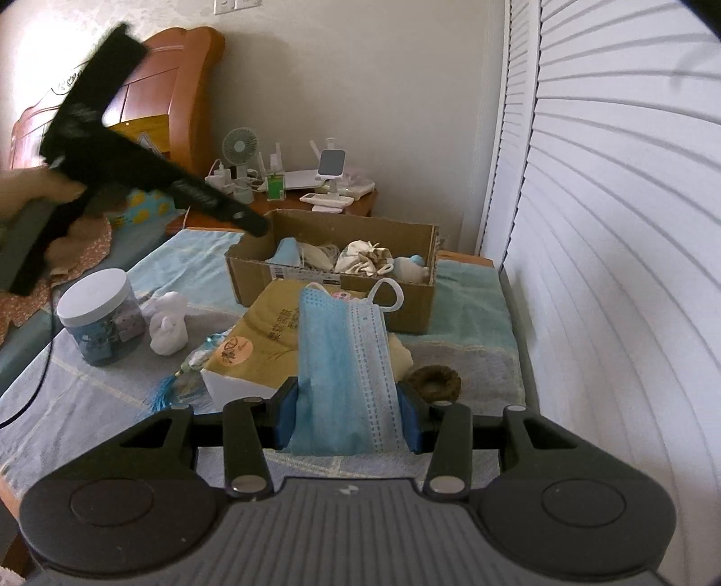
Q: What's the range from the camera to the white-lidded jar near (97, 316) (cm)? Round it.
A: 27
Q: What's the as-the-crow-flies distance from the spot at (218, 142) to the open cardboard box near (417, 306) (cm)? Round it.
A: 102
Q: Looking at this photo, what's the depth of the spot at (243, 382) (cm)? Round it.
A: 22
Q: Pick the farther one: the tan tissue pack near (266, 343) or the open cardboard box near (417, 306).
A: open cardboard box
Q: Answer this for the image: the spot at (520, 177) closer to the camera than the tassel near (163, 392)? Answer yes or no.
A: no
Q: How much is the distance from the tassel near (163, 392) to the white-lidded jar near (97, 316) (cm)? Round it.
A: 11
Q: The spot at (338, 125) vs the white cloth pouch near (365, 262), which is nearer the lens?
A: white cloth pouch near (365, 262)
